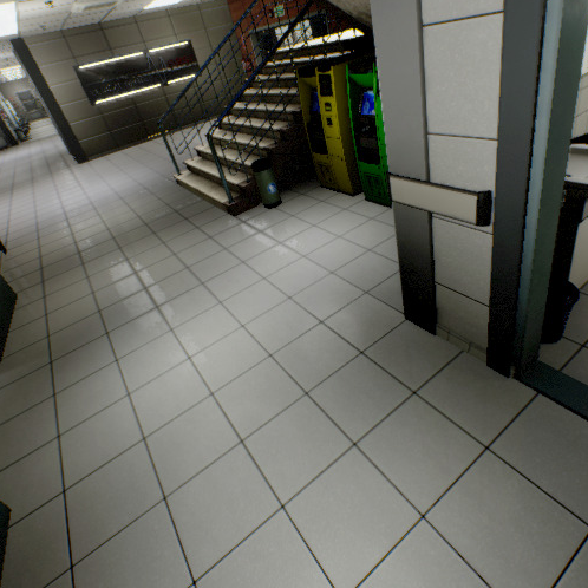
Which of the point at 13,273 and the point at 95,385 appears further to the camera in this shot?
the point at 13,273

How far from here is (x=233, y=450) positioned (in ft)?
7.91

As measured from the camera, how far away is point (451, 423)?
2169mm

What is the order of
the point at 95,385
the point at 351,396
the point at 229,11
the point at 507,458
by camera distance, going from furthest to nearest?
the point at 229,11 > the point at 95,385 > the point at 351,396 > the point at 507,458

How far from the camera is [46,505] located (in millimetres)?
2452

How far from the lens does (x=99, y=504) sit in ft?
7.76

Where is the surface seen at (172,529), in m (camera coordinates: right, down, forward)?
(-0.63, 1.23, 2.13)

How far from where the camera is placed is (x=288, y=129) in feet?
17.4

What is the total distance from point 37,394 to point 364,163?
395 cm

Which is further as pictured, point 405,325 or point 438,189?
point 405,325

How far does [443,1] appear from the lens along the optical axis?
1.48 metres

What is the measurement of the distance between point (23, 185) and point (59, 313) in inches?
342

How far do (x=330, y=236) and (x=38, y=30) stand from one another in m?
10.1

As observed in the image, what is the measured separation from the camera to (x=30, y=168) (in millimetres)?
12994

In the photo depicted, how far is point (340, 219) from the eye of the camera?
4.56 m

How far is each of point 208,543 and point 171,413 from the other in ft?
3.12

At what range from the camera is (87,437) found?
110 inches

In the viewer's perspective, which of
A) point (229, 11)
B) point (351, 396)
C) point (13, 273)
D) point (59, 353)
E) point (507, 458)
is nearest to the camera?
point (507, 458)

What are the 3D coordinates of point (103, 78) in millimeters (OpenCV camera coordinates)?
(-5517, -6300, 10916)

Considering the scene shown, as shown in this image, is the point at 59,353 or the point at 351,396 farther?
the point at 59,353

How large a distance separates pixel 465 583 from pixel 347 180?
13.9 ft

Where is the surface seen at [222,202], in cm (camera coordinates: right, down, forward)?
(-102, -135, 548)

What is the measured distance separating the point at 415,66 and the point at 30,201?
9.97m
